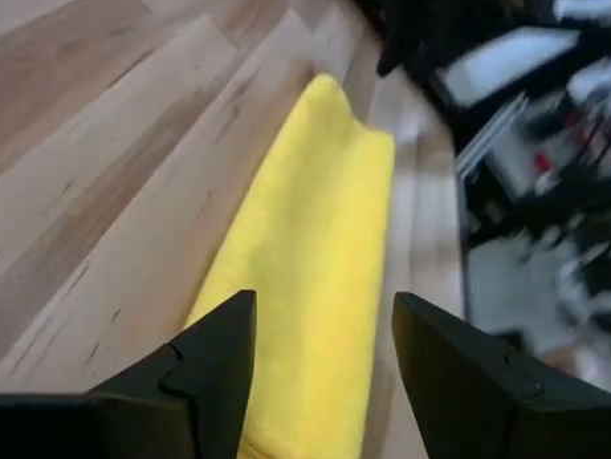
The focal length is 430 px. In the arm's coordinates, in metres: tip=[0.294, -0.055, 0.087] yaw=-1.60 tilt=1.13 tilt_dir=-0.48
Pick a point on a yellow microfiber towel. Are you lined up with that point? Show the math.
Yellow microfiber towel: pixel (300, 254)
Where the gripper would land if it went straight down: (137, 395)
Gap right in the image ≈ 0.089 m
Gap up in the image ≈ 0.107 m
Image right, in the arm's axes = (cos(yaw), sin(yaw)) = (cos(-1.60), sin(-1.60)) = (-0.029, -1.000)
Image up, in the arm's axes = (-sin(yaw), cos(yaw)) = (1.000, -0.029)
Move = gap right · image right + gap up · image up = 0.089 · (-0.029, -1.000) + 0.107 · (1.000, -0.029) = (0.104, -0.092) m
Goal = tip + move = (0.294, -0.055) + (0.104, -0.092) = (0.398, -0.147) m
Distance to move = √(0.104² + (-0.092)²) = 0.139 m
Lined up (within 0.02 m)? 0.139 ≥ 0.02, so no
